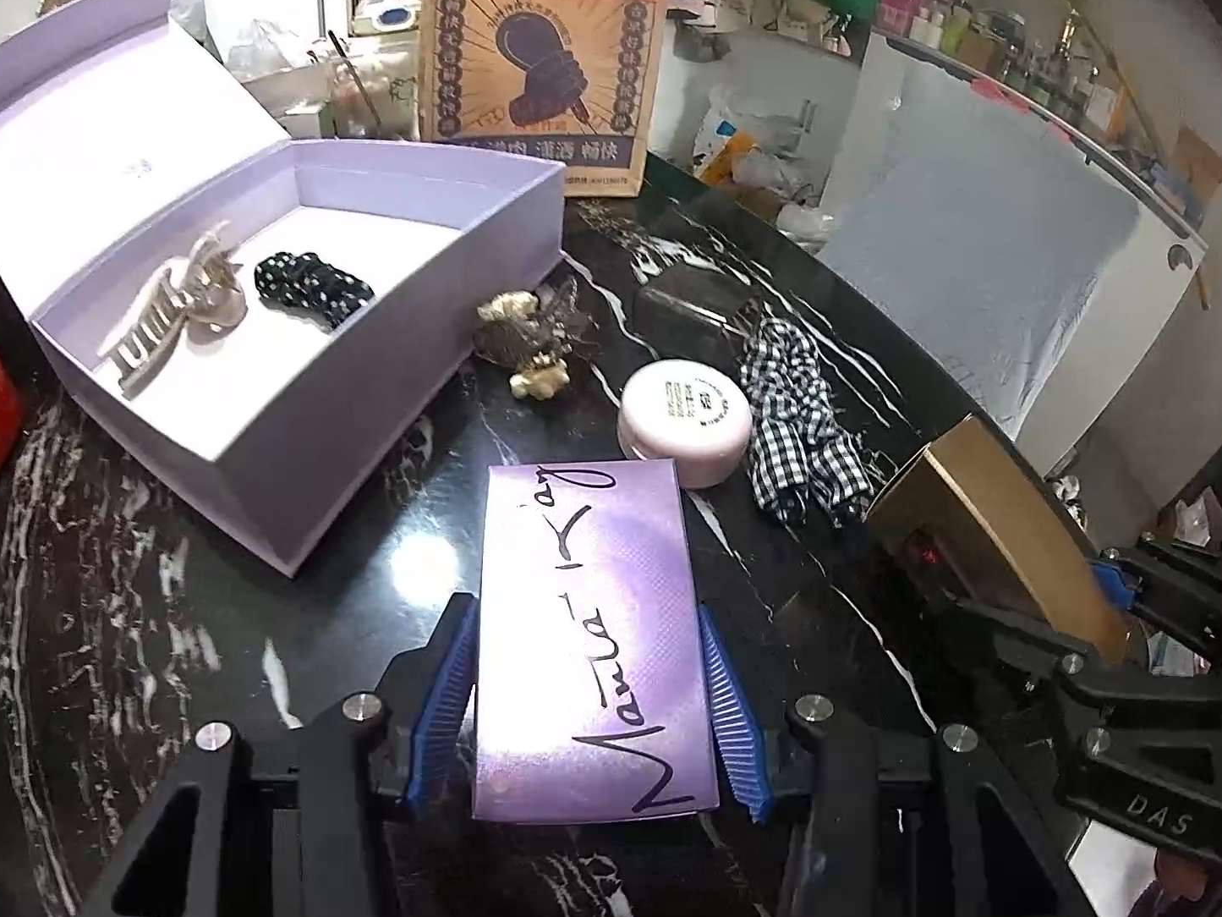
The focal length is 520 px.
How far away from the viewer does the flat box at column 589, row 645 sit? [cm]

Approximately 10.7 cm.

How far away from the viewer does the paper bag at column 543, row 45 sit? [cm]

Approximately 24.0 cm.

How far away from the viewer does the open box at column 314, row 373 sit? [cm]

Approximately 13.5 cm.

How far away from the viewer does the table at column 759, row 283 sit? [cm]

Approximately 28.5 cm.

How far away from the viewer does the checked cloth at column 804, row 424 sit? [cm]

Approximately 18.9 cm.

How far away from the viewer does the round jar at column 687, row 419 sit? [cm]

Approximately 17.8 cm.

